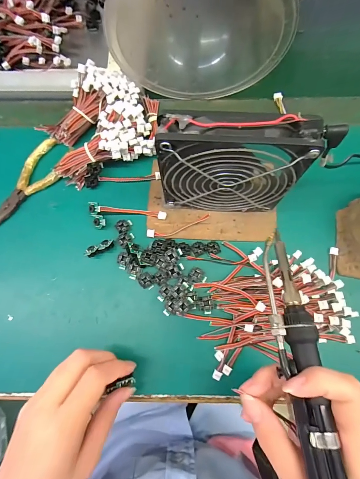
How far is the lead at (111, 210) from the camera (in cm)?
28.6
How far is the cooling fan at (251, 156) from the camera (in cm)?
23.2
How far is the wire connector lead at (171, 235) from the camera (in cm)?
28.4
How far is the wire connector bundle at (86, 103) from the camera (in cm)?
30.4
